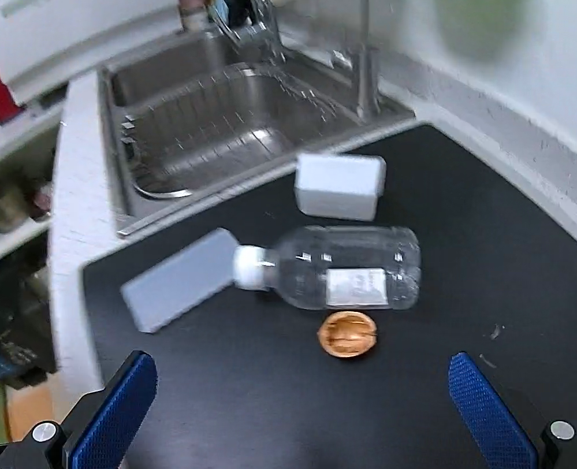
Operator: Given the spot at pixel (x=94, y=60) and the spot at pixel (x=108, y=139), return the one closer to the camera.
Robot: the spot at pixel (x=108, y=139)
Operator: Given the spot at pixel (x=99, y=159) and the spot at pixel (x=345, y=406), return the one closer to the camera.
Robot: the spot at pixel (x=345, y=406)
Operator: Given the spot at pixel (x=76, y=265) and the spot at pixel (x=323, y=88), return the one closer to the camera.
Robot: the spot at pixel (x=76, y=265)
